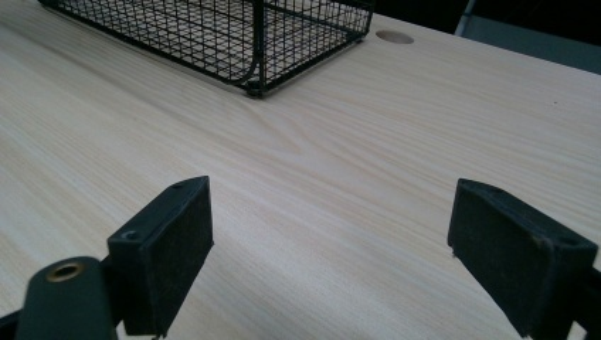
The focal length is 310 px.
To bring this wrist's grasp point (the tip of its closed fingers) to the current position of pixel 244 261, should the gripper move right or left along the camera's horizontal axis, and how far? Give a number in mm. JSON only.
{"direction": "left", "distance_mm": 33}

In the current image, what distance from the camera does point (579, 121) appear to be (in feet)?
0.88

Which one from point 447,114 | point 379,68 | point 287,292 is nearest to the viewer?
point 287,292

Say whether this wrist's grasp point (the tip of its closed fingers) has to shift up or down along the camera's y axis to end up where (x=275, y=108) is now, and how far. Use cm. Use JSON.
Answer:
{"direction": "up", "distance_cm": 5.6}

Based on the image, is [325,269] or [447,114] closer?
[325,269]

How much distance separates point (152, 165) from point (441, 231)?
0.16 m

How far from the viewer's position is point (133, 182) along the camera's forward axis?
16.5cm

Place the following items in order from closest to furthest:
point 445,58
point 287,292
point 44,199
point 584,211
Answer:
point 287,292
point 44,199
point 584,211
point 445,58

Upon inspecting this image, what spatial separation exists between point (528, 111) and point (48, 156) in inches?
14.30

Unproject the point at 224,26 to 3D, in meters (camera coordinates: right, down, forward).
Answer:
(-0.086, -0.167, 0.353)

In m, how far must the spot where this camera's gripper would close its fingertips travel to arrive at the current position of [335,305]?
0.05

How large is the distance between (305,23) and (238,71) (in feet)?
0.53

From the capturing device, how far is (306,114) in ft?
0.76

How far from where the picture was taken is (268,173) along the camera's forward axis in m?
0.18

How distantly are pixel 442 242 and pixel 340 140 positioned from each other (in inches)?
3.59

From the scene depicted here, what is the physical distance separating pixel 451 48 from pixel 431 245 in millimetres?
313

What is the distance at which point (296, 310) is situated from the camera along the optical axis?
0.12 m

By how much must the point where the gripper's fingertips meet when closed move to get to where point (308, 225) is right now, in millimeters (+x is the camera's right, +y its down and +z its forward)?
(-4, 20, 43)

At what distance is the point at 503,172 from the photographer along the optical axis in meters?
0.20

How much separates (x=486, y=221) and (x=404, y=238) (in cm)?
8.5

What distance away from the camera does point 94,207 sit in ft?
0.49

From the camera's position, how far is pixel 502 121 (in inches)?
10.03

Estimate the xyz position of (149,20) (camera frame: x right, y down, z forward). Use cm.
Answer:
(-16.9, -17.0, 34.5)

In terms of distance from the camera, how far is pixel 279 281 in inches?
5.18

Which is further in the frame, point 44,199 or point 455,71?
point 455,71

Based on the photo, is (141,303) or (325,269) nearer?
(141,303)

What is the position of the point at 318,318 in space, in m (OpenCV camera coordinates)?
(0.008, 0.058, 0.122)
